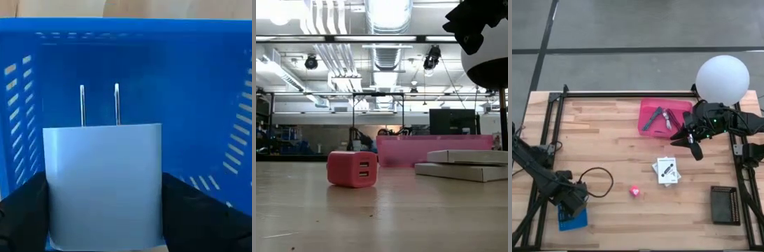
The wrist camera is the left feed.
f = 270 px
Input: Using depth, how far is the white charger at x=102, y=184 from the spot at pixel x=12, y=87?
Output: 0.068 meters
Input: How far is the white charger at x=102, y=184 from me, looking through this camera?
Output: 0.091 meters
Input: Looking at this photo, is the spot at pixel x=50, y=152 or the spot at pixel x=31, y=217 farther from where the picture was taken?
Output: the spot at pixel x=50, y=152
